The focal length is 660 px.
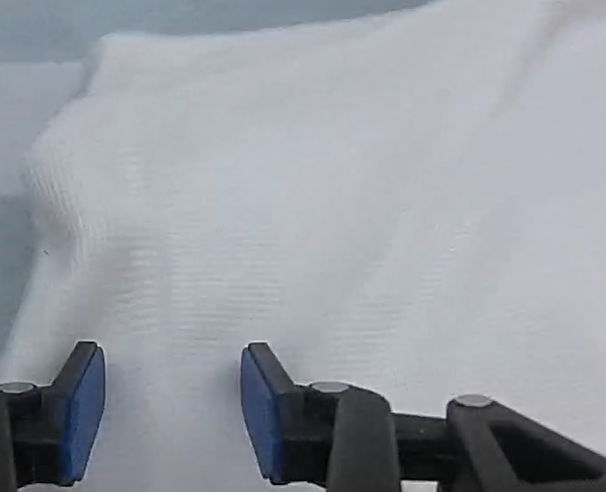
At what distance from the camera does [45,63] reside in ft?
0.873

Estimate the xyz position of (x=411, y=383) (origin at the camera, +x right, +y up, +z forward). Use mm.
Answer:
(29, -36, 171)

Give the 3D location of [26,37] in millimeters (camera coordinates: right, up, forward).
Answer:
(-124, 96, 274)

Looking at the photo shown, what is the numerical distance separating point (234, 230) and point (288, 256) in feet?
0.054

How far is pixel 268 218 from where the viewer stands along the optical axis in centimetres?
18.3

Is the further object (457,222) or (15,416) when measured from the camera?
(457,222)

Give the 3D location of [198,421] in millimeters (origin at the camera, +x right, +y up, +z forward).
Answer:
(-25, -43, 157)

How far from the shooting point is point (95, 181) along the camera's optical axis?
186 millimetres

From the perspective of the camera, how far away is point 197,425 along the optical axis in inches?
6.19

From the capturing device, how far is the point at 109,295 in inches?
6.62

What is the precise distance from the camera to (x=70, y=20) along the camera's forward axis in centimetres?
28.3

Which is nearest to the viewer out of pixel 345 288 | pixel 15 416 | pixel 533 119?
pixel 15 416

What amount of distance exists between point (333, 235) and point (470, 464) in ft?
0.344

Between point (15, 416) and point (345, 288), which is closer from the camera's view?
point (15, 416)

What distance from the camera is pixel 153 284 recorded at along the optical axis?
0.560 feet

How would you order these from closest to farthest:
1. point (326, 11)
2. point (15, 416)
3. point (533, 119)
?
point (15, 416) → point (533, 119) → point (326, 11)

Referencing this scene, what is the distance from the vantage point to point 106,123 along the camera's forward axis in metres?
0.203

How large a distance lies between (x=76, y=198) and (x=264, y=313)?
0.064 meters

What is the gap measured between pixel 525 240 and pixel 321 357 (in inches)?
2.86

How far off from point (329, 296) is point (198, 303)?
0.035 m

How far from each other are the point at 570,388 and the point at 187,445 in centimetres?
10.4

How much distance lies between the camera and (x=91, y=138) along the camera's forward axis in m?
0.198

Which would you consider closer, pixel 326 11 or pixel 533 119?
pixel 533 119
